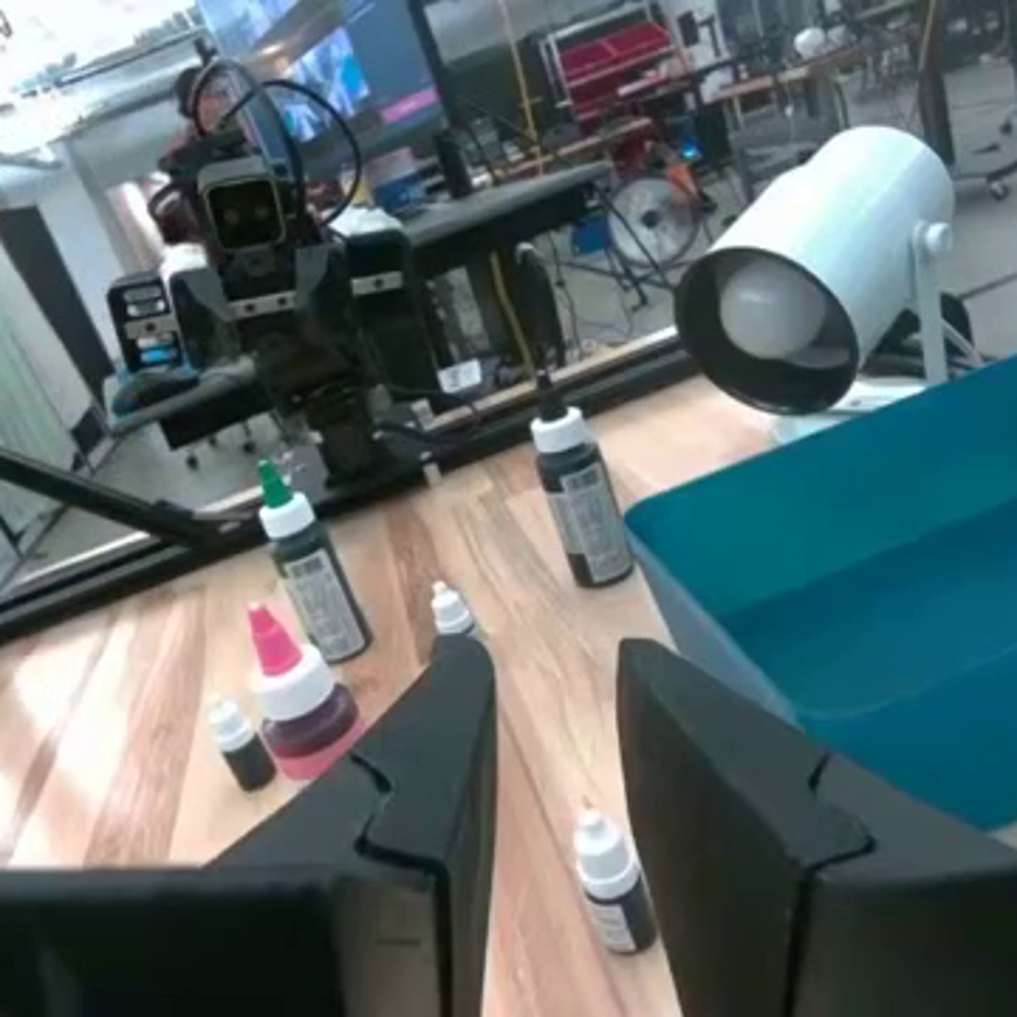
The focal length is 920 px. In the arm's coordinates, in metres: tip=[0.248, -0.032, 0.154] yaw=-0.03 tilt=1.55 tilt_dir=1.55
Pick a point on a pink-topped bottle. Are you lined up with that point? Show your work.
Pink-topped bottle: at (312, 730)
Spot straight below the gripper: below the picture
Error right in the picture: about -0.098 m
Error up in the picture: about 0.169 m
Picture right, in the arm's axes = (cos(yaw), sin(yaw)) = (cos(-0.03), sin(-0.03)) = (1.000, -0.030)
Picture up, in the arm's axes = (-sin(yaw), cos(yaw)) = (0.030, 1.000)
Move = error right * picture right + error up * picture up = -0.098 * (1.000, -0.030) + 0.169 * (0.030, 1.000) = (-0.093, 0.172) m
Target = tip + move = (0.248, -0.032) + (-0.093, 0.172) = (0.155, 0.140) m
Length of the move = sqrt((-0.093)^2 + 0.172^2) = 0.196 m
Lined up (within 0.02 m)? 0.196 >= 0.02, so no
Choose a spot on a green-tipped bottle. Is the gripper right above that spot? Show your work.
Green-tipped bottle: at (312, 574)
Spot straight below the gripper: below the picture
Error right in the picture: about -0.138 m
Error up in the picture: about 0.357 m
Picture right, in the arm's axes = (cos(yaw), sin(yaw)) = (cos(-0.03), sin(-0.03)) = (1.000, -0.030)
Picture up, in the arm's axes = (-sin(yaw), cos(yaw)) = (0.030, 1.000)
Move = error right * picture right + error up * picture up = -0.138 * (1.000, -0.030) + 0.357 * (0.030, 1.000) = (-0.127, 0.361) m
Target = tip + move = (0.248, -0.032) + (-0.127, 0.361) = (0.121, 0.329) m
Length of the move = sqrt((-0.127)^2 + 0.361^2) = 0.383 m
Lined up (within 0.02 m)? 0.383 >= 0.02, so no
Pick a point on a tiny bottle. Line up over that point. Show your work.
Tiny bottle: at (614, 885)
Spot straight below the gripper: below the picture
Error right in the picture: about -0.010 m
Error up in the picture: about 0.117 m
Picture right, in the arm's axes = (cos(yaw), sin(yaw)) = (cos(-0.03), sin(-0.03)) = (1.000, -0.030)
Picture up, in the arm's axes = (-sin(yaw), cos(yaw)) = (0.030, 1.000)
Move = error right * picture right + error up * picture up = -0.010 * (1.000, -0.030) + 0.117 * (0.030, 1.000) = (-0.006, 0.117) m
Target = tip + move = (0.248, -0.032) + (-0.006, 0.117) = (0.242, 0.085) m
Length of the move = sqrt((-0.006)^2 + 0.117^2) = 0.117 m
Lined up already (within 0.02 m)? 0.117 >= 0.02, so no
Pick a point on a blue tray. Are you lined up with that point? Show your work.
Blue tray: at (964, 577)
Spot straight below the gripper: below the picture
Error right in the picture: about 0.164 m
Error up in the picture: about 0.264 m
Picture right, in the arm's axes = (cos(yaw), sin(yaw)) = (cos(-0.03), sin(-0.03)) = (1.000, -0.030)
Picture up, in the arm's axes = (-sin(yaw), cos(yaw)) = (0.030, 1.000)
Move = error right * picture right + error up * picture up = 0.164 * (1.000, -0.030) + 0.264 * (0.030, 1.000) = (0.172, 0.259) m
Target = tip + move = (0.248, -0.032) + (0.172, 0.259) = (0.420, 0.227) m
Length of the move = sqrt(0.172^2 + 0.259^2) = 0.311 m
Lined up (within 0.02 m)? 0.311 >= 0.02, so no
